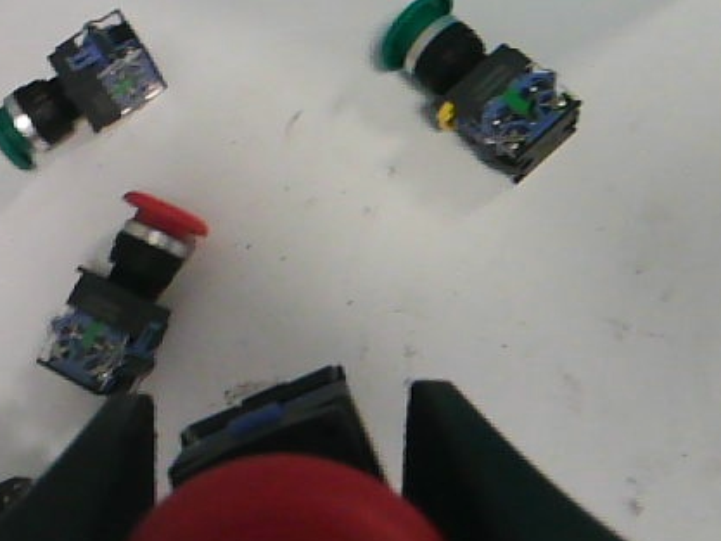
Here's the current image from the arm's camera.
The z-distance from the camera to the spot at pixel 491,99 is thirty-two centimetres.
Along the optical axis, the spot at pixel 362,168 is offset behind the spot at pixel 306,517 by twenty-six centimetres.
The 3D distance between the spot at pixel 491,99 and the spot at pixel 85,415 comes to twenty centimetres.
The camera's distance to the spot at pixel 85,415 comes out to thirty-four centimetres.
